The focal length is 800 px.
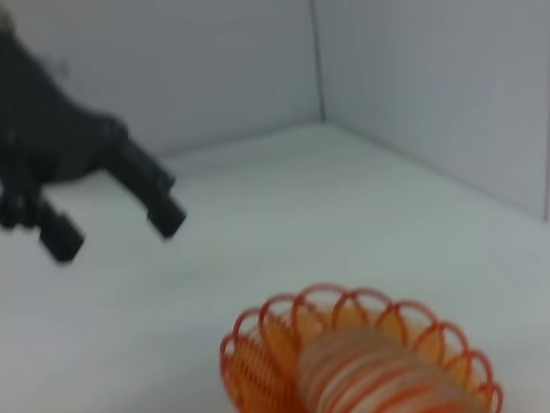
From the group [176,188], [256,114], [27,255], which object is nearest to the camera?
[27,255]

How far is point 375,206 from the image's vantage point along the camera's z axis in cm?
73.1

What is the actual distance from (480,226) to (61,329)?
0.346m

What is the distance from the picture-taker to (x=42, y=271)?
68.3cm

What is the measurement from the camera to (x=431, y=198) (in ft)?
2.401

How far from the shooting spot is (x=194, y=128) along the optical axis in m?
0.942

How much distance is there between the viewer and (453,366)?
422mm

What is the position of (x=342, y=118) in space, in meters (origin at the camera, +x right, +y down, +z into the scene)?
(0.080, -0.104, 0.948)

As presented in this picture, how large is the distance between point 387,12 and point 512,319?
37.8 cm

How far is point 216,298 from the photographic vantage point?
600mm

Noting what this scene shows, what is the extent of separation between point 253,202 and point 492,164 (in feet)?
0.741

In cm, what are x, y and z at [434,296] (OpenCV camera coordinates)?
(11.4, 6.4, 56.7)

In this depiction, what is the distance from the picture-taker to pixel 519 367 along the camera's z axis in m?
0.478

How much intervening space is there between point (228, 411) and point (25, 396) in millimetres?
137

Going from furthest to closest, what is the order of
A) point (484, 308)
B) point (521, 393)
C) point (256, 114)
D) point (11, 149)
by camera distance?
point (256, 114) → point (484, 308) → point (521, 393) → point (11, 149)

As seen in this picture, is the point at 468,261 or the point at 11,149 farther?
the point at 468,261

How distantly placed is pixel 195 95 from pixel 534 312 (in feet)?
1.691

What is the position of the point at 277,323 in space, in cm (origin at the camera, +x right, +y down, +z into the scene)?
(0.2, 7.1, 47.6)

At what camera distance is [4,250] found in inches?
28.97

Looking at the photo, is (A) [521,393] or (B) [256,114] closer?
(A) [521,393]

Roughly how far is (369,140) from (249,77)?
162mm

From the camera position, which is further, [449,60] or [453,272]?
[449,60]

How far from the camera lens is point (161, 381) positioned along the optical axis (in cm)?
50.5
